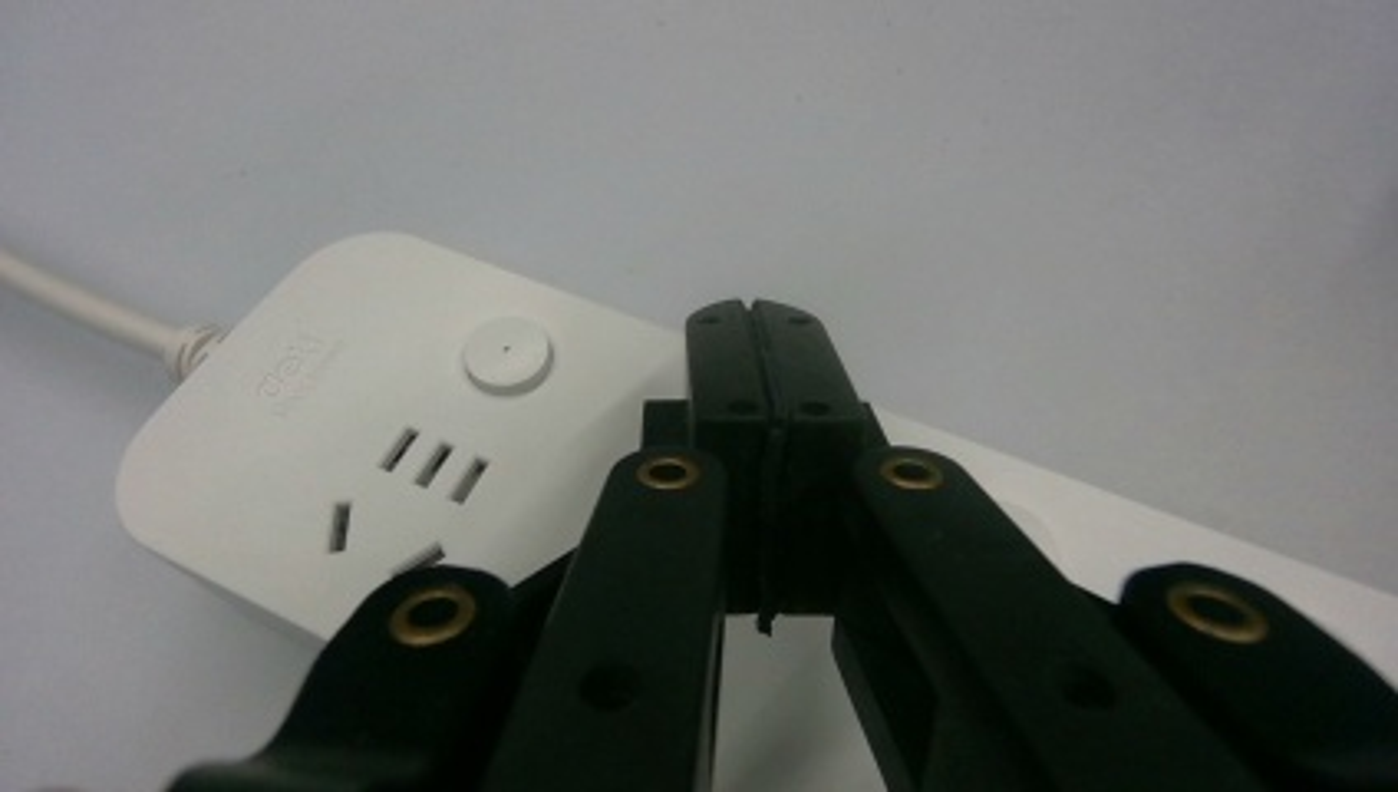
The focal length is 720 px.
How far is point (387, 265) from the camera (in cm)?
13.2
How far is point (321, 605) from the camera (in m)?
0.099
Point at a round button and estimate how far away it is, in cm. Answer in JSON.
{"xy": [506, 354], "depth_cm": 12.0}
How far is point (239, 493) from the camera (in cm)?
10.7
